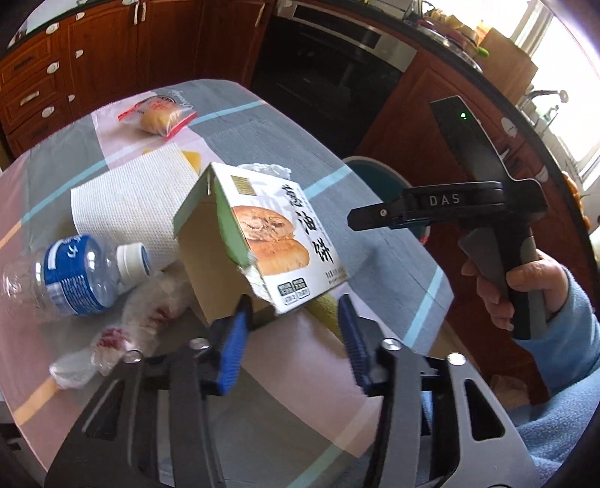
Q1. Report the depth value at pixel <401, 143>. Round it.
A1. I'd say 60 centimetres.

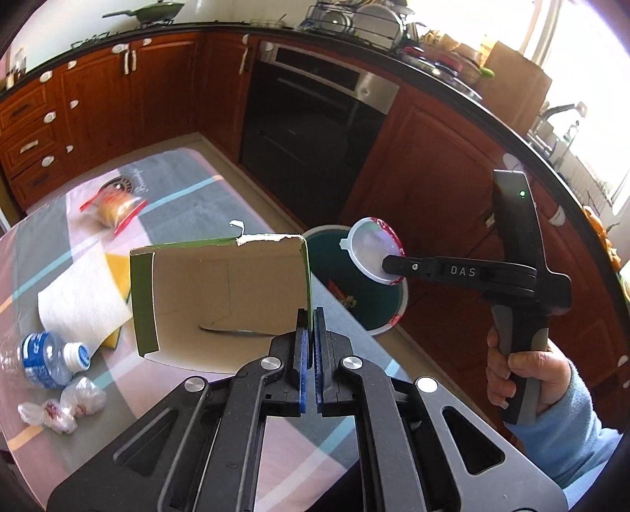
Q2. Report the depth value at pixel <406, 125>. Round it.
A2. I'd say 48 centimetres.

